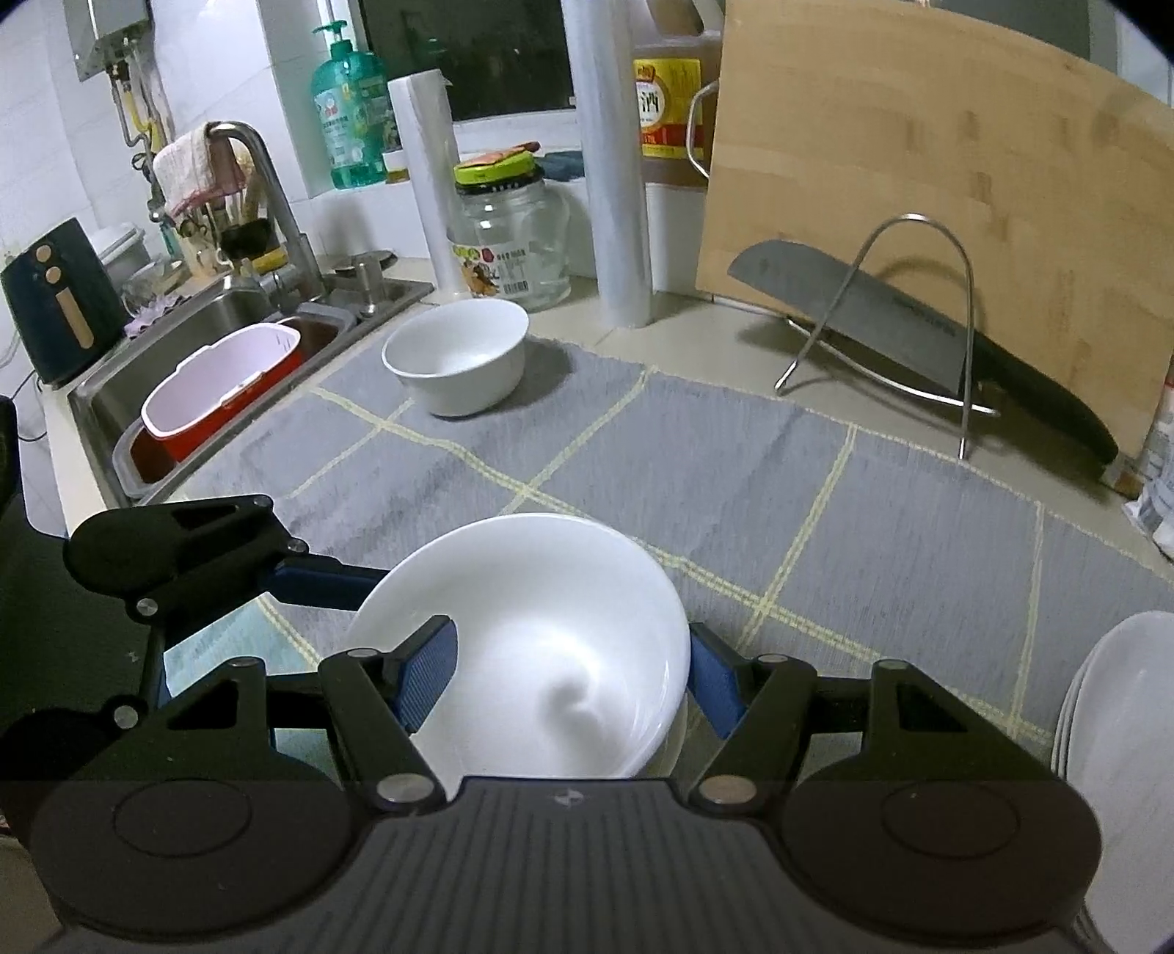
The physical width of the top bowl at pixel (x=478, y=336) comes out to 8.8cm.
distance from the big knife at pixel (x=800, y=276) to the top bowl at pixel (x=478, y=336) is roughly 24.7cm
